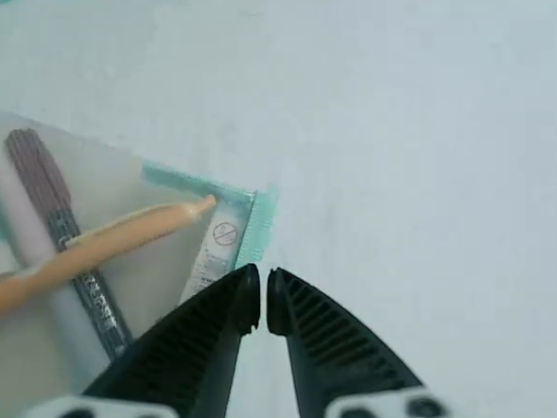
(1) Depth to point <281, 108>, please. In centimeters, please. No need to be exact. Digits only.
Solution: 24
(2) How far are point <95, 24> and point <182, 90> from each other? In centimeters, please. No need to be exact. Digits only.
Solution: 6
(3) What's the distance to point <95, 24> from the camera position? In centimeters, please. No need to be exact. Digits only.
Solution: 23
(4) Estimate the depth separation of point <490, 213> relative to point <243, 291>. In centimeters, please. No need to be exact. Digits only.
Solution: 12
